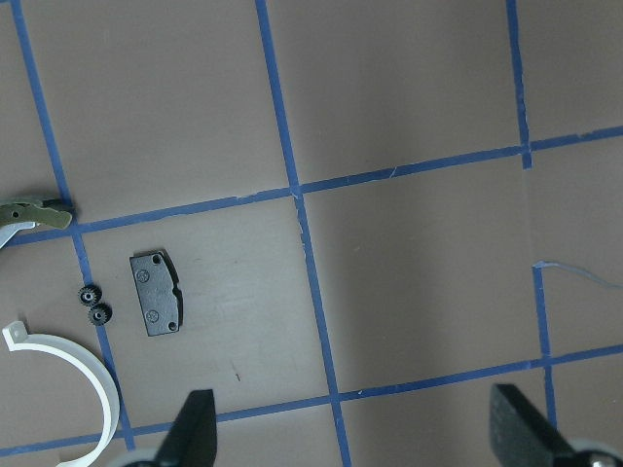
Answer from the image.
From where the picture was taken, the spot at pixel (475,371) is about 50.8 cm away.
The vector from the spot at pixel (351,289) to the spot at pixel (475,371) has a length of 17.0 cm.
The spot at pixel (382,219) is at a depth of 48.1 cm.
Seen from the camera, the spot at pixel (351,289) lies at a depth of 49.3 cm.
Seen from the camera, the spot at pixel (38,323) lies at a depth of 49.7 cm.
